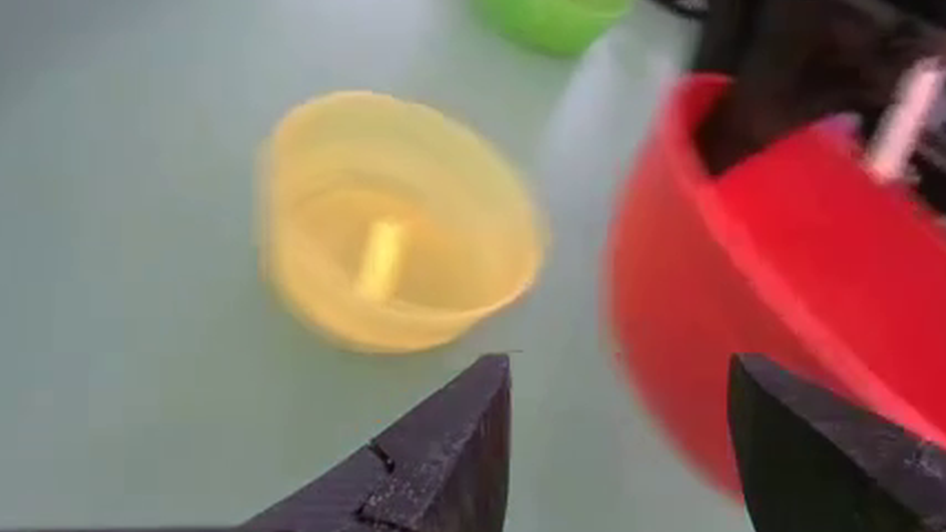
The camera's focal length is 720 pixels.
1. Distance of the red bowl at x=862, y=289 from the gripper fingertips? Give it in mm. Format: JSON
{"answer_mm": 173}
